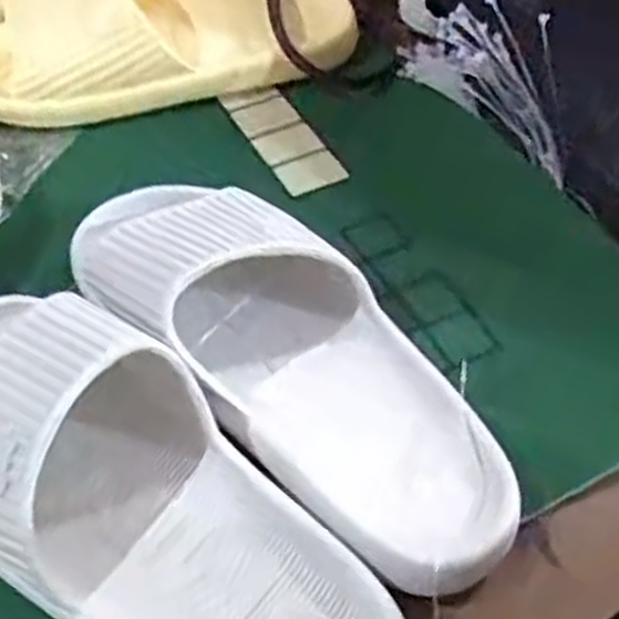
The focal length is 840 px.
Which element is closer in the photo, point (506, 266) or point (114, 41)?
point (506, 266)

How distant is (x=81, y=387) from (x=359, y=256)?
18.8cm

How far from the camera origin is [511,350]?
1.367 ft

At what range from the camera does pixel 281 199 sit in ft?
1.648

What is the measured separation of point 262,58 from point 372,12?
12.6 cm

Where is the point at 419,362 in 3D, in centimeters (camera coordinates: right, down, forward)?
(5.1, 2.5, 39.0)

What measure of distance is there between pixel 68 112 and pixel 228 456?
10.80 inches

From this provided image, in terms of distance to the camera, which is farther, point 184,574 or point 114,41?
point 114,41

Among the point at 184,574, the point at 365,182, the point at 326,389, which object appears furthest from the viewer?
the point at 365,182

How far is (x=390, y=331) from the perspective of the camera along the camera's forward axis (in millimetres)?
404

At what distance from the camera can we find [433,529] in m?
0.341

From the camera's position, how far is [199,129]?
21.16 inches

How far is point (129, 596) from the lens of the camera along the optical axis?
324 mm

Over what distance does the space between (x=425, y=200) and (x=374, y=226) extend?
0.107ft

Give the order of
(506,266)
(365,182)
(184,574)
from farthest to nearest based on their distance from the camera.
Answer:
1. (365,182)
2. (506,266)
3. (184,574)

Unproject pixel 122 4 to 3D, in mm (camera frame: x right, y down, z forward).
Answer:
(-108, -176, 515)

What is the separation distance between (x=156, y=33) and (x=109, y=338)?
0.826 feet

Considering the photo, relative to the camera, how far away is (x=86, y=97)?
52.7 centimetres

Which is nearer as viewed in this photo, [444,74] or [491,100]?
[491,100]

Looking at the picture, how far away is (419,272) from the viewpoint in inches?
17.62

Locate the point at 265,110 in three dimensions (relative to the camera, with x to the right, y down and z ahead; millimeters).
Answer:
(-27, -125, 549)

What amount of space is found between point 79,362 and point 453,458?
0.160 metres

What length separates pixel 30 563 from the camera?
0.319 m
